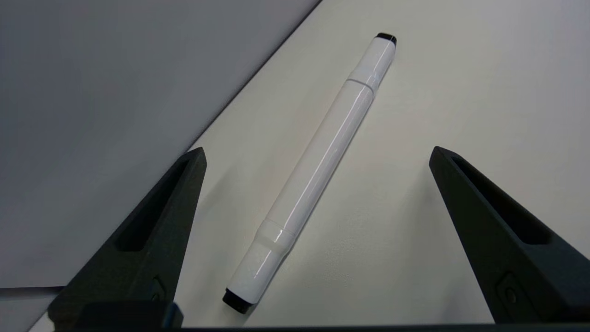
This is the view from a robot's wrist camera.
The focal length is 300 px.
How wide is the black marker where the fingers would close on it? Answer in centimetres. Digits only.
1.8
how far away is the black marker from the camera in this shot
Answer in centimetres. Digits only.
14.0
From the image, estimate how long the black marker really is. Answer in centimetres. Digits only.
15.8
